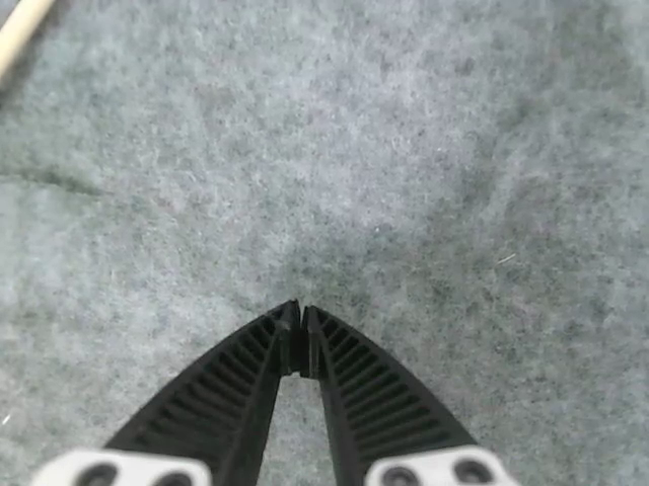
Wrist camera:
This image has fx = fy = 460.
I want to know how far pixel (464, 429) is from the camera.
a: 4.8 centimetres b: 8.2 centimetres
b
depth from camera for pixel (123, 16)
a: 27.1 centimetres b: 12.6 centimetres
b
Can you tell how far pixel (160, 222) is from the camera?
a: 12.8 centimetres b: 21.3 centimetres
a
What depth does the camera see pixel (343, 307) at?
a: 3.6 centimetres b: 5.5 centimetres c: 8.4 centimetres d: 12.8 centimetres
d
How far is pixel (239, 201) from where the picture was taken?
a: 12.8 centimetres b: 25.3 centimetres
a
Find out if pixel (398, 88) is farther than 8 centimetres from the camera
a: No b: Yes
b
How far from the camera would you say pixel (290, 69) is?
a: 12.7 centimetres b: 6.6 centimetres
a
